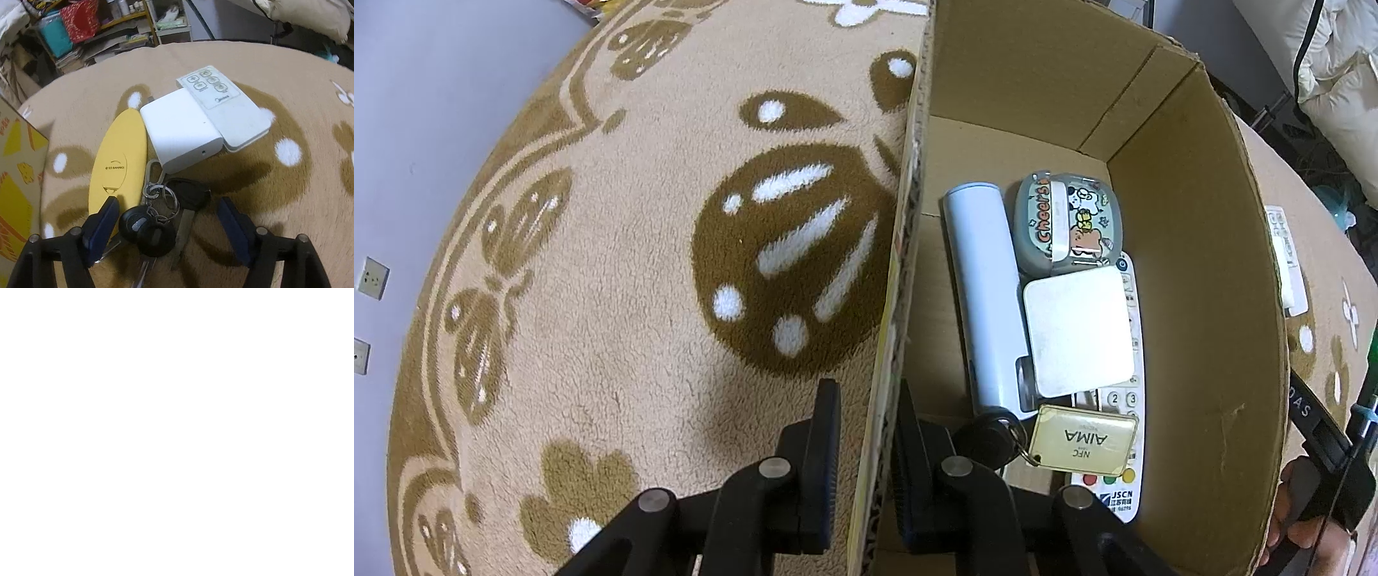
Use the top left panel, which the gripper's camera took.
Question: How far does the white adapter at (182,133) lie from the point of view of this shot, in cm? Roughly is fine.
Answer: Around 12 centimeters.

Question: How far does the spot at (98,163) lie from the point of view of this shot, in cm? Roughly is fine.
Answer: Around 14 centimeters.

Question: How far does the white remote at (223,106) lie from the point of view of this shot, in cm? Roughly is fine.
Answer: Around 14 centimeters.

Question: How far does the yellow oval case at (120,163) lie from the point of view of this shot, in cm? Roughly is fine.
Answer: Around 14 centimeters.

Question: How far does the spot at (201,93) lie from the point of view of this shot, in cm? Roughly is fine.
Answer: Around 15 centimeters.

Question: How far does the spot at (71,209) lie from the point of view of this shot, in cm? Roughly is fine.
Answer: Around 12 centimeters.

